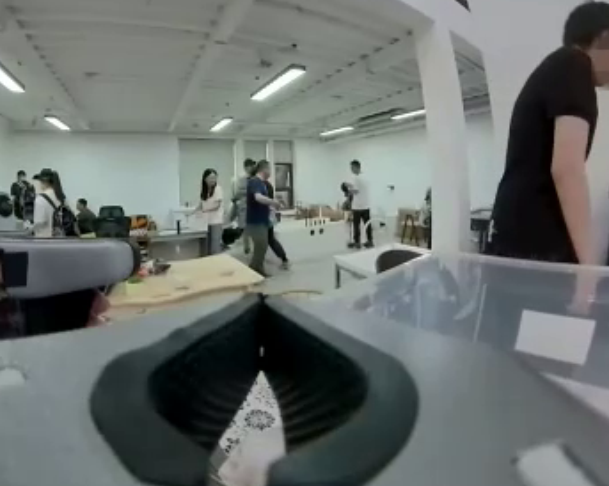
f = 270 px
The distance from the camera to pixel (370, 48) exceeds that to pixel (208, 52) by 0.54 meters.
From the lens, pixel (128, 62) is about 2.17 meters away.
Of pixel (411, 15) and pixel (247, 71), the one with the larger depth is pixel (247, 71).
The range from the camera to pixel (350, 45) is 2.46 meters.
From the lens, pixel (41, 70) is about 1.74 meters away.
